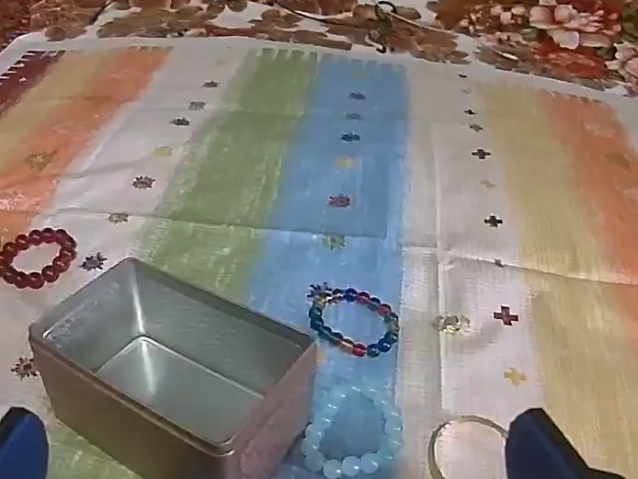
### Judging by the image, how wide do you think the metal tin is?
Roughly 11.4cm

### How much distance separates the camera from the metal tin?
Roughly 35.9cm

